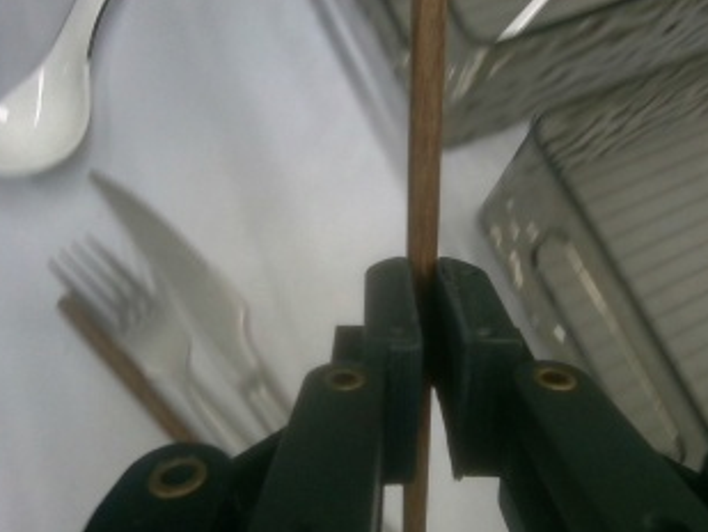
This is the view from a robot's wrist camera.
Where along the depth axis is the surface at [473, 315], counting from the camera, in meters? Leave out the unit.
0.076

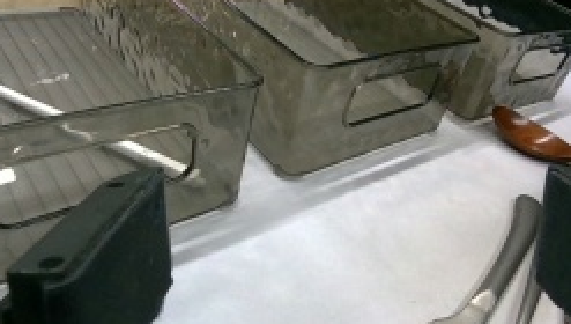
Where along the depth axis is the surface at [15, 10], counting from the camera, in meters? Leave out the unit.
0.396

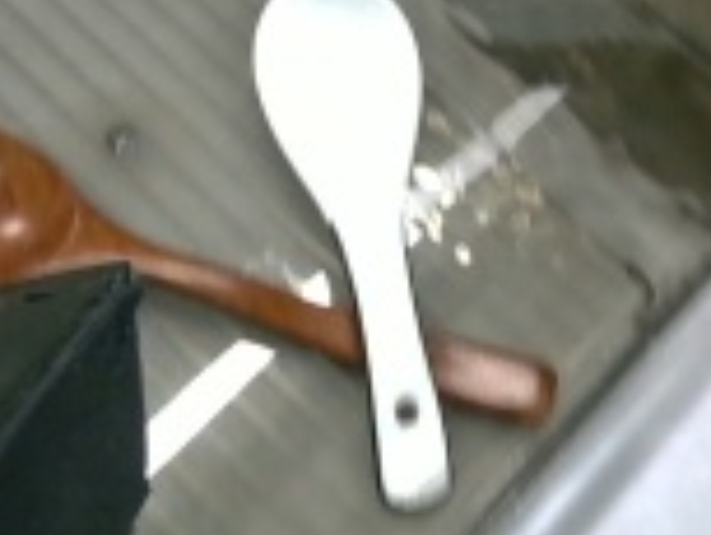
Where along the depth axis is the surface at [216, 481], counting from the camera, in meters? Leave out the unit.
0.230

